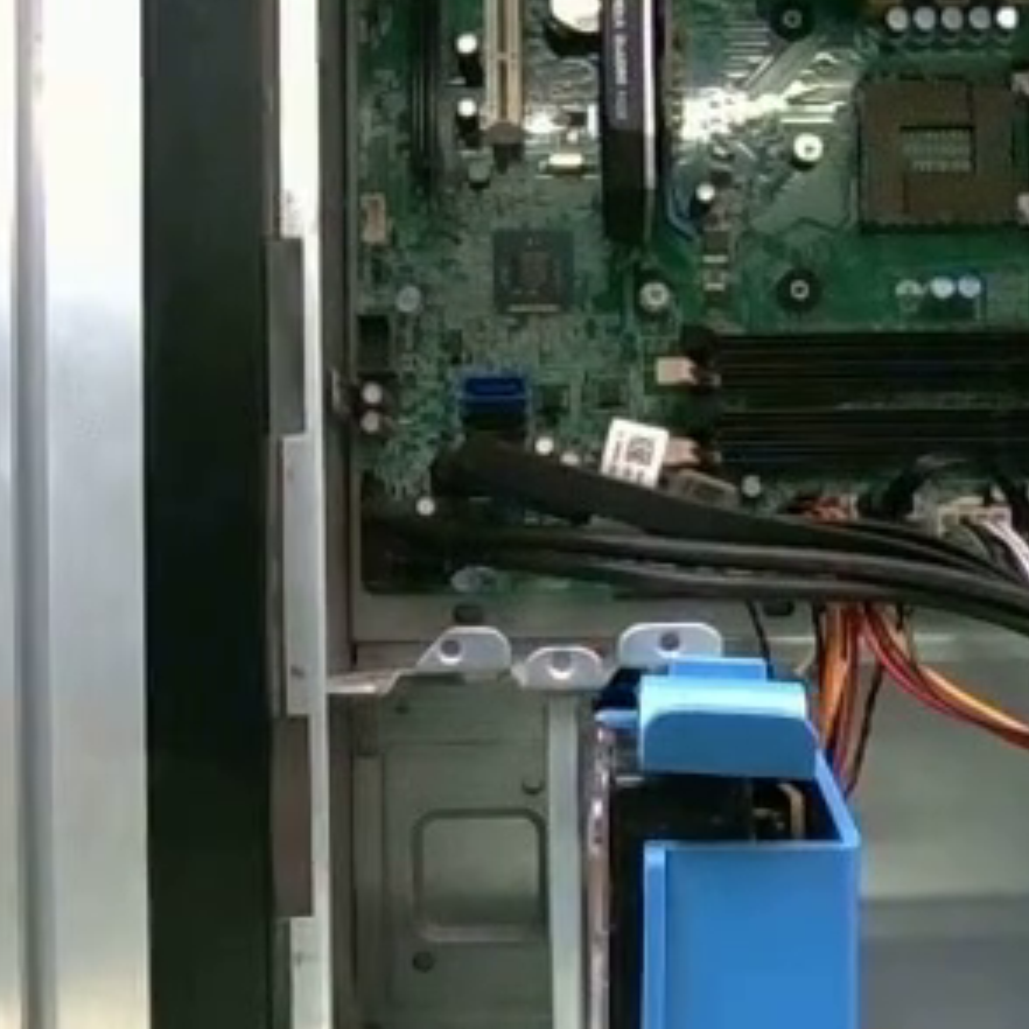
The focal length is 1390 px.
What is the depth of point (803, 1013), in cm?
12.4
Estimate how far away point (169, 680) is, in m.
0.21
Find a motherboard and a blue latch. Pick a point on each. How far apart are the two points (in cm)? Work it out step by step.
Motherboard: at (722, 19), depth: about 37.5 cm
Blue latch: at (743, 922), depth: about 12.4 cm
Difference across the image: about 18.7 cm
Depth difference = 37.5 - 12.4 = 25.1 cm
Total distance = sqrt(difference across the image^2 + depth difference^2) = sqrt(18.7^2 + 25.1^2) = 31.3 cm
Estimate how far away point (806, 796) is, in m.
0.14
